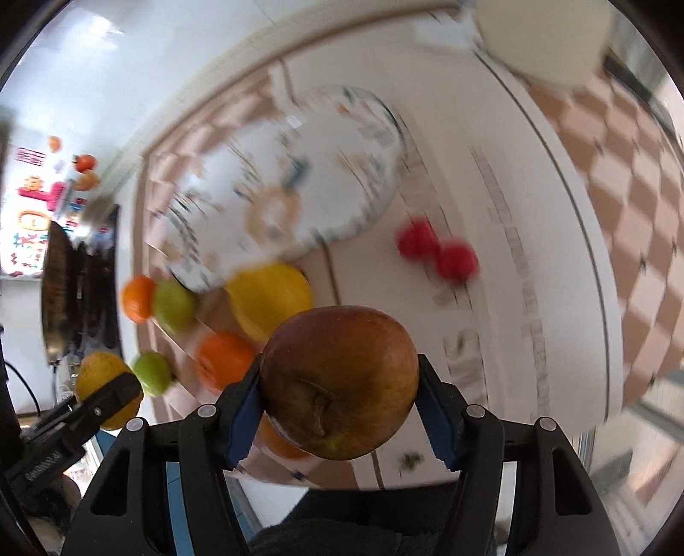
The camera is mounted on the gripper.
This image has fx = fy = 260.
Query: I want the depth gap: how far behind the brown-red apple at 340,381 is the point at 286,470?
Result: Taking the brown-red apple at 340,381 as the reference, the point at 286,470 is farther away by 145 millimeters.
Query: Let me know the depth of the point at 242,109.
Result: The distance from the camera to the point at 242,109 is 274 millimeters.
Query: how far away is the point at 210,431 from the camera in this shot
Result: Measured from the camera, the point at 210,431 is 64 millimeters away.
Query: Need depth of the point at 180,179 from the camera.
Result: Looking through the camera, the point at 180,179 is about 305 millimeters away.
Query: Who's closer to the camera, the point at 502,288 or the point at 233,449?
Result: Depth-wise, of the point at 502,288 and the point at 233,449, the nearer is the point at 233,449.
